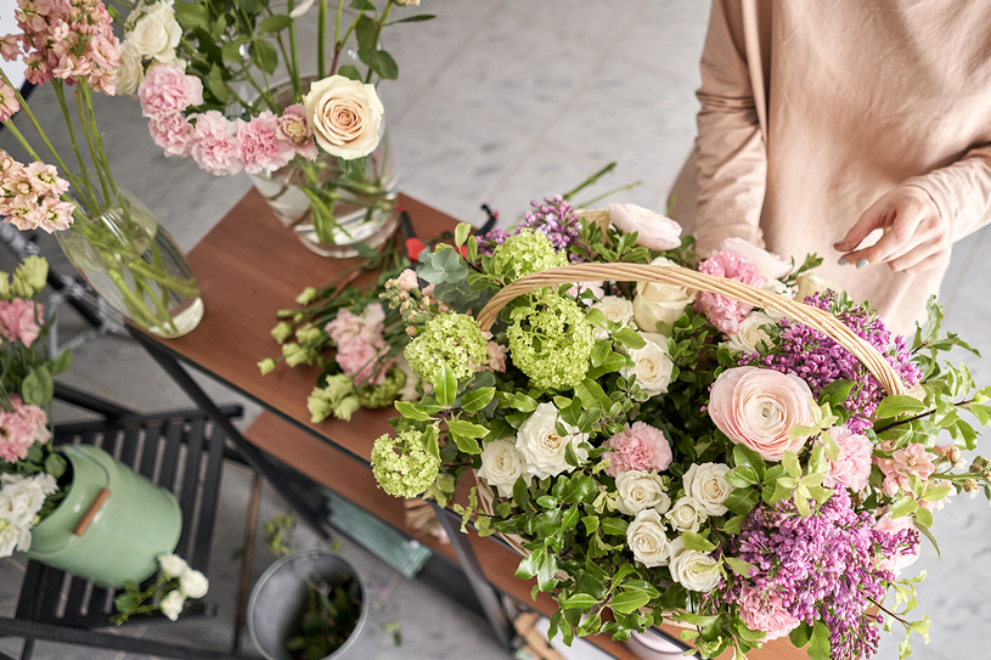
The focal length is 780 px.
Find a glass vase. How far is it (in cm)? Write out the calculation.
Location: (135, 266)
Edges: (78, 208), (195, 327)
Size in pixels = √((195 - 78)² + (327 - 208)²) = 167 px
Real size ≈ 17.6 cm
Depth = focal length × real size / size in pixels = 780 × 17.6 / 167 = 82.2 cm
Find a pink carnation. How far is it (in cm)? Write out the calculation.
Location: (721, 303)
Edges: (721, 331), (732, 253)
Size in pixels = √((732 - 721)² + (331 - 253)²) = 79 px
Real size ≈ 6.7 cm
Depth = focal length × real size / size in pixels = 780 × 6.7 / 79 = 66.2 cm
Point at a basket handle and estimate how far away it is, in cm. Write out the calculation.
Location: (714, 288)
Edges: (513, 281), (896, 372)
Size in pixels = √((896 - 513)² + (372 - 281)²) = 394 px
Real size ≈ 29.0 cm
Depth = focal length × real size / size in pixels = 780 × 29.0 / 394 = 57.4 cm
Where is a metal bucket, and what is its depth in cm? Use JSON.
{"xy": [291, 603], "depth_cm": 125.2}
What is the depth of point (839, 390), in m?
0.598
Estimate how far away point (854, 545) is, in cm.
57.5
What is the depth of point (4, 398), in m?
0.874
